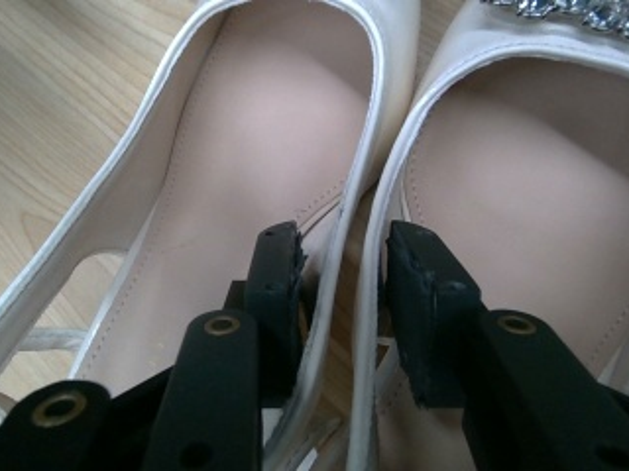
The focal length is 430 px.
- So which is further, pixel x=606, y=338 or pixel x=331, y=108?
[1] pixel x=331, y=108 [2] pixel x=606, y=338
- 1
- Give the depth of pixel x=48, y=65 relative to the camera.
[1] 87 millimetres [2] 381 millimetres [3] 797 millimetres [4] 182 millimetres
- 4
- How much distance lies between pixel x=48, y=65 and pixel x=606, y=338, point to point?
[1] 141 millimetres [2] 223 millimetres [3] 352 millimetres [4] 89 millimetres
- 2
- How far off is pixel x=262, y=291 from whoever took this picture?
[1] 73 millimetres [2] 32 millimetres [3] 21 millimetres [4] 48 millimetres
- 1
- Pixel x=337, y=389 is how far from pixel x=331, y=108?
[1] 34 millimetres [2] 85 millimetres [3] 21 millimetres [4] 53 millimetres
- 2
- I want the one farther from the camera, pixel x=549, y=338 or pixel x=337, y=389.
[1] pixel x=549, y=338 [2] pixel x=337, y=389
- 2
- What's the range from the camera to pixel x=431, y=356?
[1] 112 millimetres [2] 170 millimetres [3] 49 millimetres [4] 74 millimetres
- 4
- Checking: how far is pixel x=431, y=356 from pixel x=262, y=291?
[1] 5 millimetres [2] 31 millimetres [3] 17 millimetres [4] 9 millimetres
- 2
